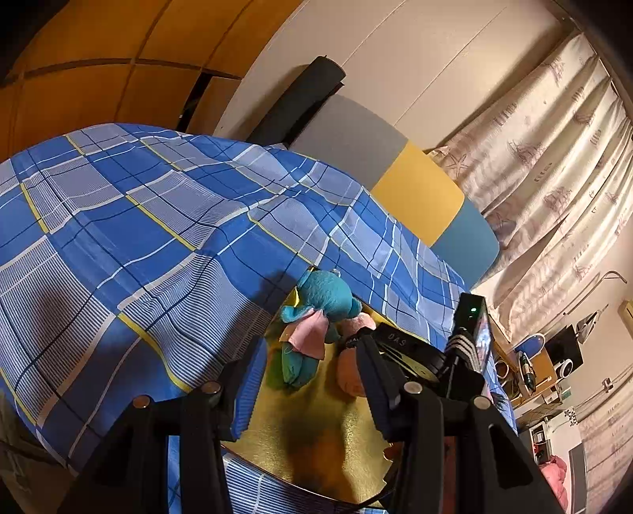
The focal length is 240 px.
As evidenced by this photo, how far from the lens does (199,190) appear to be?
395 millimetres

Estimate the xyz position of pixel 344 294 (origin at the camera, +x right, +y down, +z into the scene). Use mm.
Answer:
(43, 24, 311)

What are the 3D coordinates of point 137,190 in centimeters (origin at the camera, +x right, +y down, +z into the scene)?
(-28.7, -14.1, 30.9)

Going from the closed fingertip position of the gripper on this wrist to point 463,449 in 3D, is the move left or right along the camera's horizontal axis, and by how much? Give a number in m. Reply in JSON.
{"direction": "right", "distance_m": 0.049}

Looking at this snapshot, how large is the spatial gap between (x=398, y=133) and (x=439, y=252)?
1.886 ft

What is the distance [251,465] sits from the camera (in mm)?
173

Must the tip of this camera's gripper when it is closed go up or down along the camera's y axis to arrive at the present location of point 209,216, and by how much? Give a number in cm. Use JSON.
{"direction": "up", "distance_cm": 13.0}

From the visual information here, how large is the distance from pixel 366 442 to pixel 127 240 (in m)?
0.404

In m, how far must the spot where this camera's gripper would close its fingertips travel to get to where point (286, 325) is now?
0.176

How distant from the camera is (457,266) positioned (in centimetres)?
104.3

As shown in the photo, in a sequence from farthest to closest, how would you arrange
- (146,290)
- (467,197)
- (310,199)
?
(467,197) → (310,199) → (146,290)

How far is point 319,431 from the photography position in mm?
239

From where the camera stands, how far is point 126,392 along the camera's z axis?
0.473 ft

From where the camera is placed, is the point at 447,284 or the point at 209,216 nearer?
the point at 209,216

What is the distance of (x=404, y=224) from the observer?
976 millimetres

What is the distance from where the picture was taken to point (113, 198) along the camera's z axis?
269mm

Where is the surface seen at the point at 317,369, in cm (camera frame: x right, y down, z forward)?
(0.8, 11.9, 29.6)

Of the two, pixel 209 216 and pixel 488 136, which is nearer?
pixel 209 216

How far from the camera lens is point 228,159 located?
571 mm

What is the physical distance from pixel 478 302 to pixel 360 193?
0.598 meters

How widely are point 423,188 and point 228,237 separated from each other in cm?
88.7

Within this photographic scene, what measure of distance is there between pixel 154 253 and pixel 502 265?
1.513m

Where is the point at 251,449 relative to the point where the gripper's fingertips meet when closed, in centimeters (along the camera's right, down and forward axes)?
(-5.7, 13.2, 5.5)

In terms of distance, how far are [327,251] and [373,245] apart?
8.19 inches

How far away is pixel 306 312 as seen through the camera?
289mm

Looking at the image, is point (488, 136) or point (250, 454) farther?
point (488, 136)

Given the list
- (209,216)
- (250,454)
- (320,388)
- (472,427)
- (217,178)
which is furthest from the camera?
(217,178)
